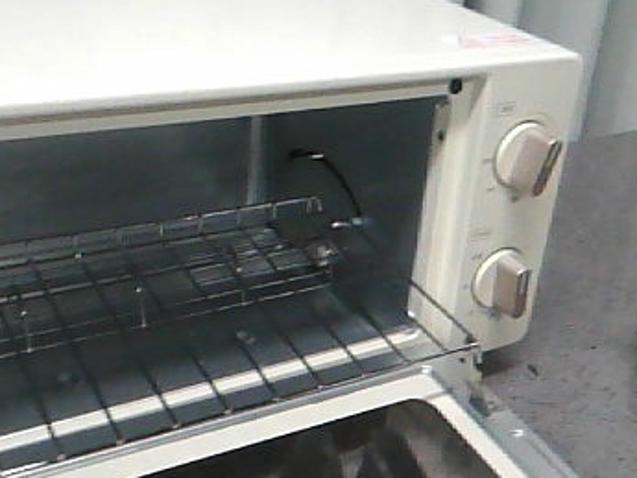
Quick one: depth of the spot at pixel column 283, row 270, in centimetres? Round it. 58 centimetres
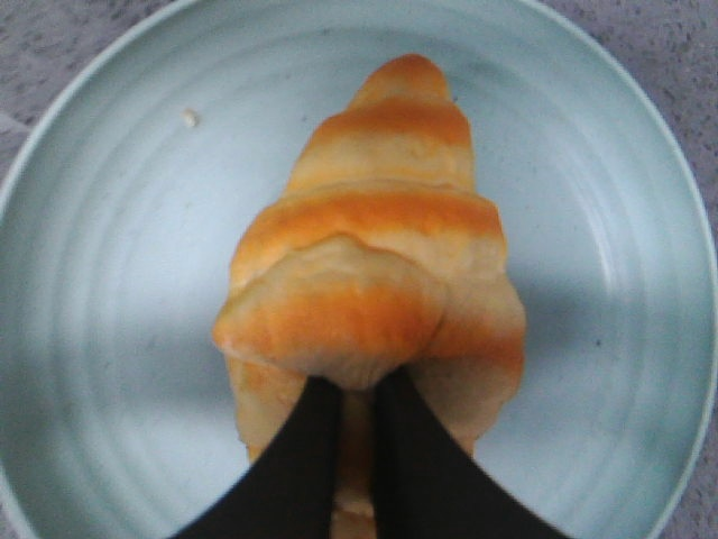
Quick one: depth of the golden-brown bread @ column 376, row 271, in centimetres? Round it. 11 centimetres
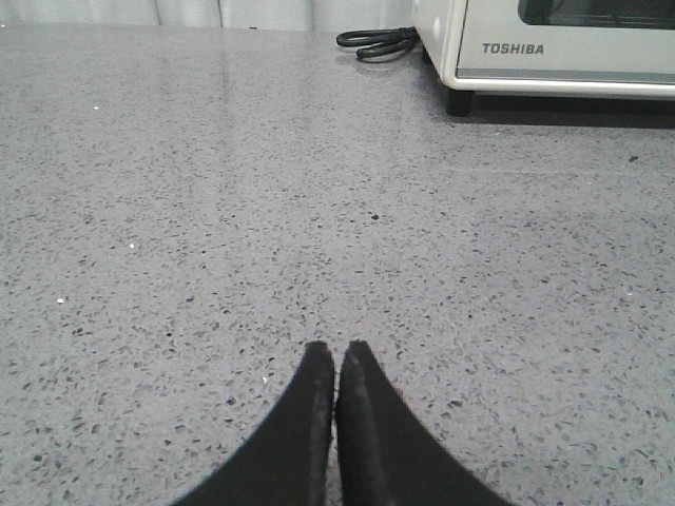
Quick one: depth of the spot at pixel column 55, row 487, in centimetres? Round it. 14 centimetres
